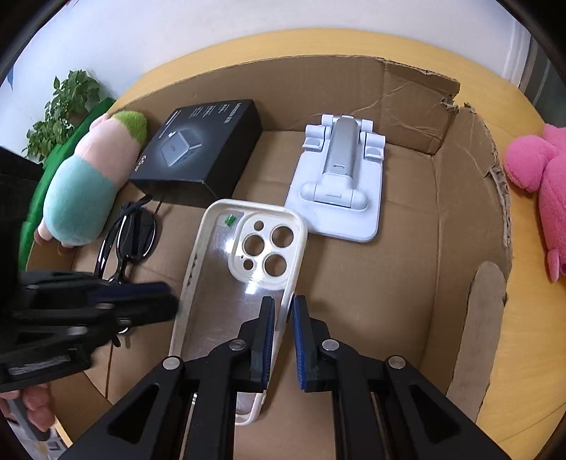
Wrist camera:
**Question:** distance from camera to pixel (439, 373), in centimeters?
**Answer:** 8.0 centimeters

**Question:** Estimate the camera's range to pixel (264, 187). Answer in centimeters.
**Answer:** 17.3 centimeters

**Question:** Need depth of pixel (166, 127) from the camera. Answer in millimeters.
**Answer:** 172 millimeters

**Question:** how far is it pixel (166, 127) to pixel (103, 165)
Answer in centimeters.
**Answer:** 8.6 centimeters

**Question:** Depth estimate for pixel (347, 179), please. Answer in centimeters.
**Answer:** 13.4 centimeters

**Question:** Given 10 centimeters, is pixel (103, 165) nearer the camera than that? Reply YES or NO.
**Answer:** NO

